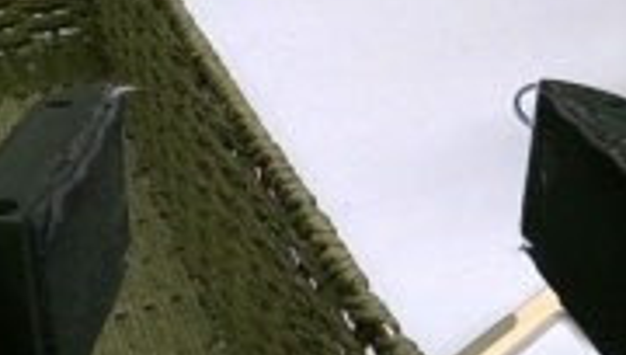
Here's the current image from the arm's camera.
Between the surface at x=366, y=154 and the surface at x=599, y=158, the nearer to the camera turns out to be the surface at x=599, y=158.
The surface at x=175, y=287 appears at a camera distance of 30.7 cm.
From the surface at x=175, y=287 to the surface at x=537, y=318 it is 15.1 cm.
